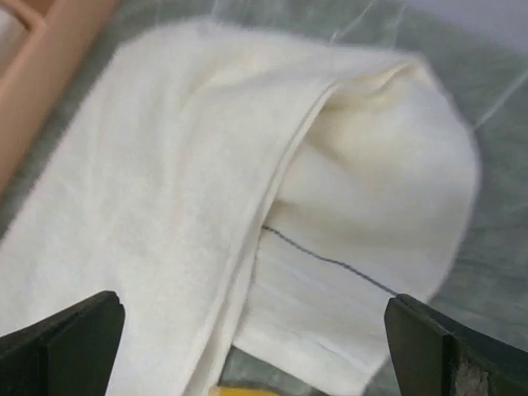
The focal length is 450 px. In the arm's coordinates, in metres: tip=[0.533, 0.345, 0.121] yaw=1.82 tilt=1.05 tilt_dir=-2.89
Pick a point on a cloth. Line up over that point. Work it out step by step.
Cloth: pixel (234, 120)
Going straight down, the gripper lands at: (262, 316)
Gap right in the picture ≈ -0.013 m
Gap up in the picture ≈ 0.098 m
Picture right, in the arm's axes = (cos(yaw), sin(yaw)) = (cos(1.82), sin(1.82)) = (-0.247, 0.969)
Picture up, in the arm's axes = (-sin(yaw), cos(yaw)) = (-0.969, -0.247)
Move = gap right × picture right + gap up × picture up = -0.013 × (-0.247, 0.969) + 0.098 × (-0.969, -0.247) = (-0.092, -0.037) m
Goal = tip + move = (0.533, 0.345) + (-0.092, -0.037) = (0.441, 0.308) m
Distance to move = √((-0.092)² + (-0.037)²) = 0.099 m
Lined up before the move (within 0.02 m)? 0.099 ≥ 0.02, so no
